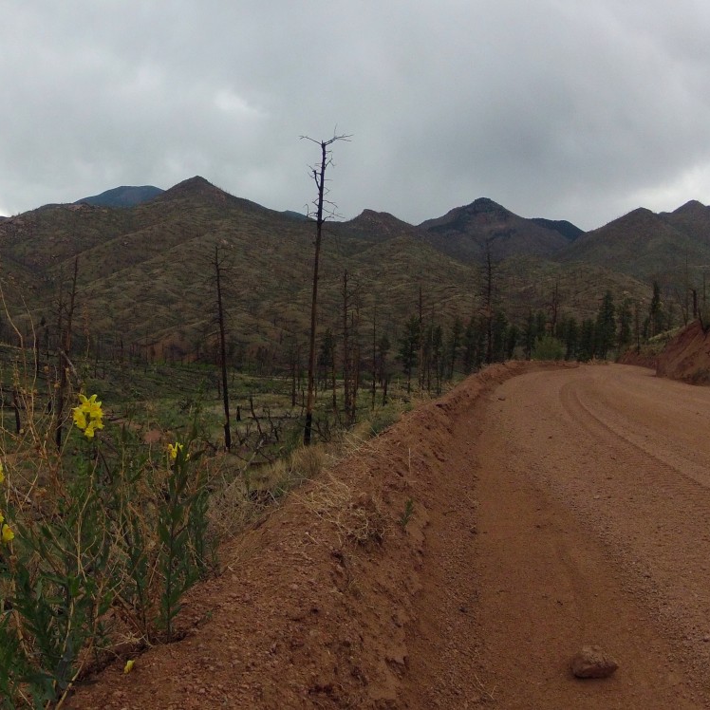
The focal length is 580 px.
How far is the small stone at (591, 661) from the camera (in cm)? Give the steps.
Endpoints: (570, 665), (617, 665)
Actual size: about 26.9 cm
Size in pixels = 617 - 570 = 47 px
Distance from the camera = focal length * actual size / size in pixels = 580 * 26.9 / 47 = 332.0 cm
